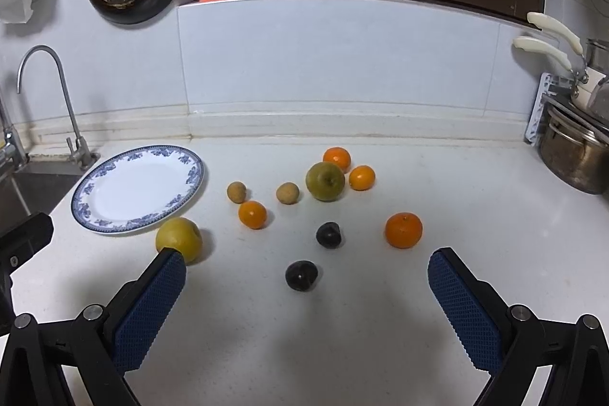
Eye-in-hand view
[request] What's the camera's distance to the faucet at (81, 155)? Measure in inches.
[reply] roughly 17.4 inches
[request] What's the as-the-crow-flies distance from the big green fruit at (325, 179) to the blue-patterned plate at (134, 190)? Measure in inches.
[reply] roughly 11.0 inches
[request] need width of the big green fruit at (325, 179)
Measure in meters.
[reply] roughly 0.048 meters
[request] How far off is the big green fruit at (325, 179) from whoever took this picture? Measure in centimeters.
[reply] roughly 35.5 centimeters
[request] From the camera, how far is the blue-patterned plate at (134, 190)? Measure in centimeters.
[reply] roughly 38.2 centimeters
